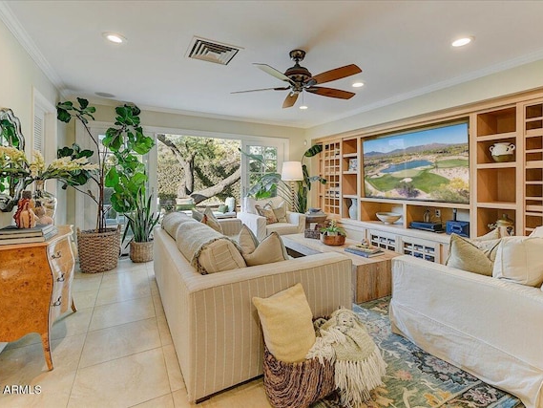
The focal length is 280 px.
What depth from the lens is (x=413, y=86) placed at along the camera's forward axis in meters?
3.65

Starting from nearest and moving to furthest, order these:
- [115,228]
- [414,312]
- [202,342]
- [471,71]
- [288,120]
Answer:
[202,342]
[414,312]
[471,71]
[115,228]
[288,120]

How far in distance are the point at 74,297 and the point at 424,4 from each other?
4175 mm

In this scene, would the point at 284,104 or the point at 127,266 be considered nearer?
the point at 284,104

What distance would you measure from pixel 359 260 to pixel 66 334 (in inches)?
106

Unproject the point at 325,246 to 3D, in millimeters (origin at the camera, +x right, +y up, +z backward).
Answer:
(665, -524, -3388)

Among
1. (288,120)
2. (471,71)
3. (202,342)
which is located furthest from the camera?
(288,120)

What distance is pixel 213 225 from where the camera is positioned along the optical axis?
2921 millimetres

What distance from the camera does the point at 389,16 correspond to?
213cm

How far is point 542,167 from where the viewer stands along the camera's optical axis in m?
2.77

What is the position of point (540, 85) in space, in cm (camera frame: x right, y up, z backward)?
(263, 116, -267)

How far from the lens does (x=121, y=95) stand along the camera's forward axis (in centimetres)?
411

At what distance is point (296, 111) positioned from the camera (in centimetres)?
491

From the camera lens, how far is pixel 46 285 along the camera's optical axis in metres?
1.86

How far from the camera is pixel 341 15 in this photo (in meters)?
2.12

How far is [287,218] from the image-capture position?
5.31 m

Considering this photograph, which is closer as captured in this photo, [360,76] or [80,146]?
[360,76]

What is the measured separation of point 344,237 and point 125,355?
8.23 feet

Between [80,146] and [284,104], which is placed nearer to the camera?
[284,104]

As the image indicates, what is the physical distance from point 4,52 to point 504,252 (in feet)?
12.5

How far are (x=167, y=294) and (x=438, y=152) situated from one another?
12.5 ft

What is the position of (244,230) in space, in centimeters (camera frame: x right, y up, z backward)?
(-19, -20, -204)

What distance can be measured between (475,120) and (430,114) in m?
0.56
